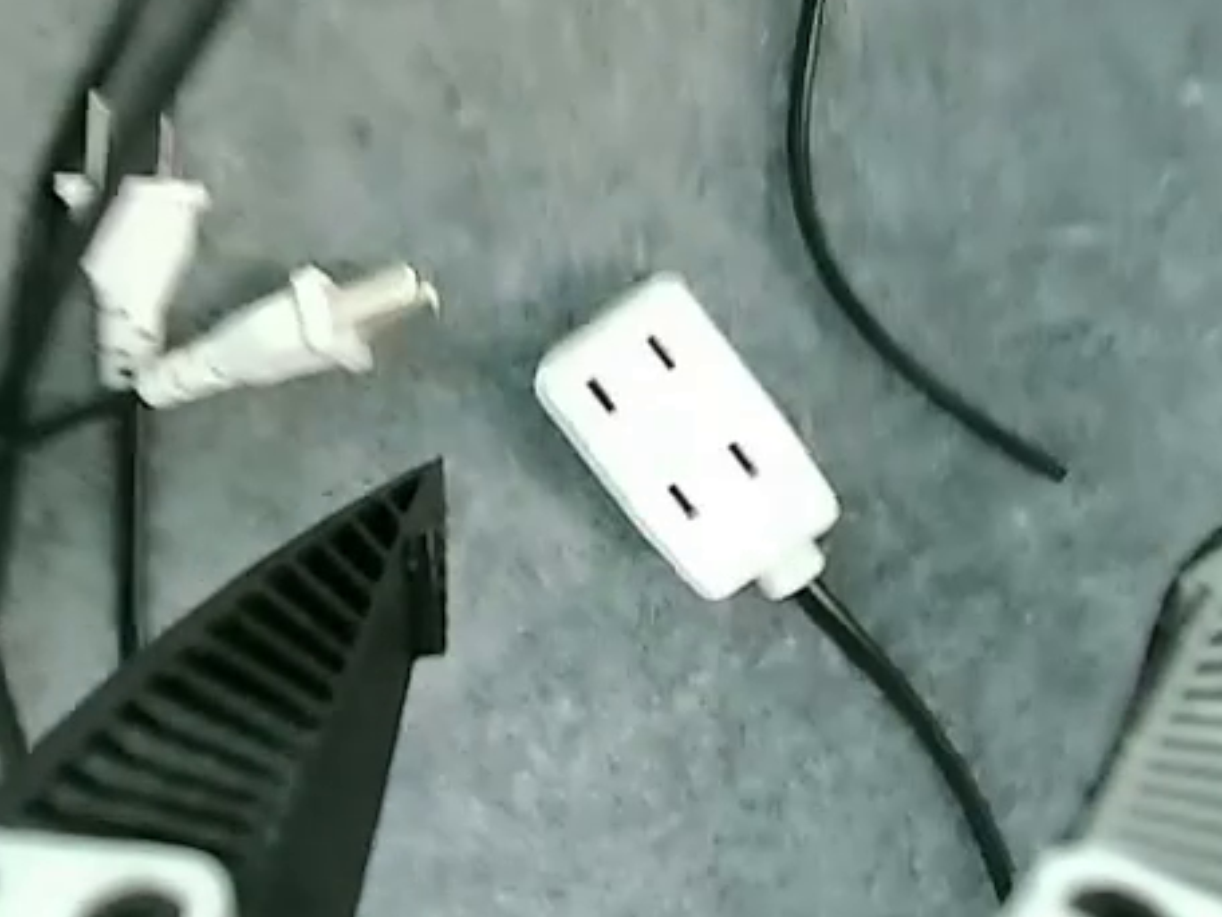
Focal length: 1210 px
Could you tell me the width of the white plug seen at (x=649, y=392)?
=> Just about 3.0 centimeters.
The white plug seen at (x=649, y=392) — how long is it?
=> Looks like 5.8 centimeters.
